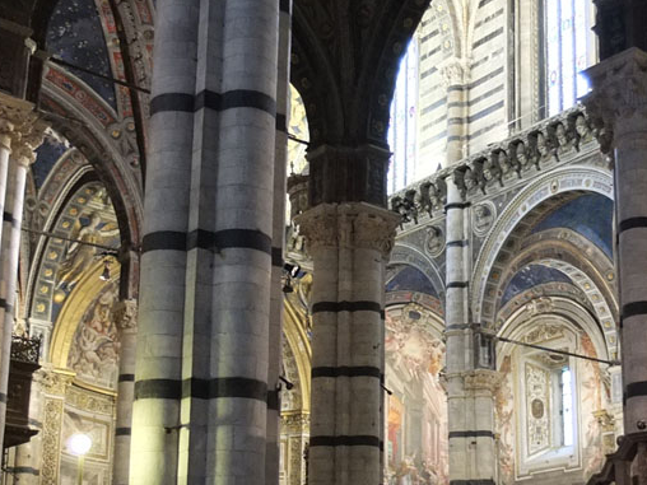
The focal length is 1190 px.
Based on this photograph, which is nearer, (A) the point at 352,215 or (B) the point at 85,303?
(A) the point at 352,215

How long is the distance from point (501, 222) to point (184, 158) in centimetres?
1605

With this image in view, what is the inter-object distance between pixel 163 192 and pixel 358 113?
7936mm

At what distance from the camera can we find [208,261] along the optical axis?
889 centimetres

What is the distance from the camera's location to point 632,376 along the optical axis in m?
11.9

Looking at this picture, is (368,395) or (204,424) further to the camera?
(368,395)

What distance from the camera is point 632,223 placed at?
12.4m

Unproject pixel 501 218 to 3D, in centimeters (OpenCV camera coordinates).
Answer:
(367, -49, 2458)

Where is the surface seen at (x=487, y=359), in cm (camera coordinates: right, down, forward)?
(333, 238, 2402)

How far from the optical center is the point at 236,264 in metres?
8.82

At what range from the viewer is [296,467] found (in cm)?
2816

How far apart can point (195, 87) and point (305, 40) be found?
735cm

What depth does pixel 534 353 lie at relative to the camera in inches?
1261

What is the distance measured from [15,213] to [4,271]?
0.80m

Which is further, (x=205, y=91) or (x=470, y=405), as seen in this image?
(x=470, y=405)

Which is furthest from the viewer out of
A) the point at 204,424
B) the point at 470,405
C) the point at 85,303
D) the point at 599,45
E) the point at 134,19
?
the point at 85,303

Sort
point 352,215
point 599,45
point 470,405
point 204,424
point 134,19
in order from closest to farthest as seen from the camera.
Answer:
point 204,424
point 599,45
point 352,215
point 134,19
point 470,405

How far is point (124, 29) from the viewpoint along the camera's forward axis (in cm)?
2015

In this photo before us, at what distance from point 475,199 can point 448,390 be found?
13.8 ft

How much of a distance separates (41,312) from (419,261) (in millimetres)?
8749

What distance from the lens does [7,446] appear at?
19092 mm

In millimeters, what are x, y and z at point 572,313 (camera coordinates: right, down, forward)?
(6429, 1841, 30481)

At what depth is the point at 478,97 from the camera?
26730 mm
